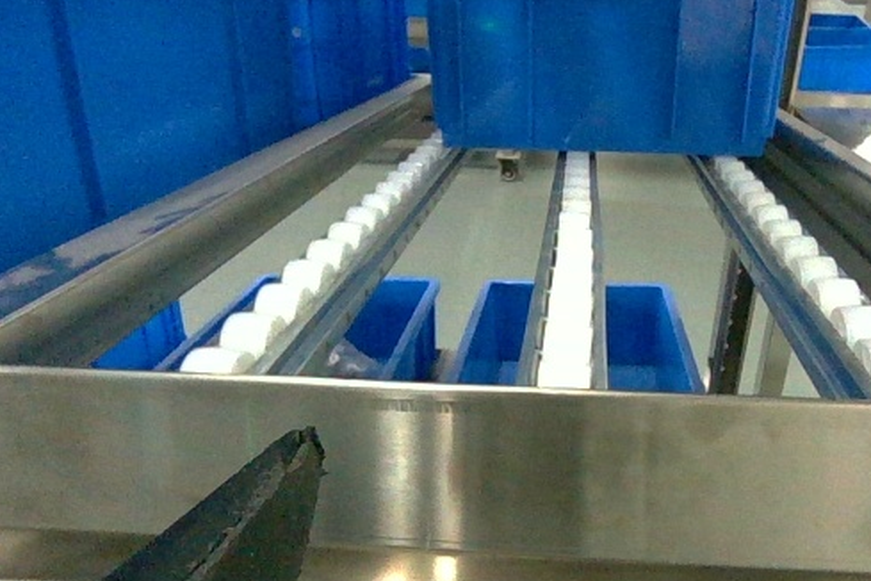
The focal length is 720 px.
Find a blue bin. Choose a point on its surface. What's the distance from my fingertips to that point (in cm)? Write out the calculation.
Where the fingertips would meet: pixel (602, 449), depth ≈ 10.1 cm
Blue bin: pixel (556, 57), depth ≈ 66.2 cm
Forward = object depth - fingertip depth = 66.2 - 10.1 = 56.1 cm
Right of the fingertips ≈ 0.7 cm
Down from the fingertips ≈ -23.5 cm
Total distance = √(forward² + right² + down²) = √(56.1² + 0.7² + (-23.5)²) = 60.8 cm
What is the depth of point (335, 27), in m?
0.780
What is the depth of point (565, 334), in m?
0.338
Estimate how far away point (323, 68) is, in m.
0.755
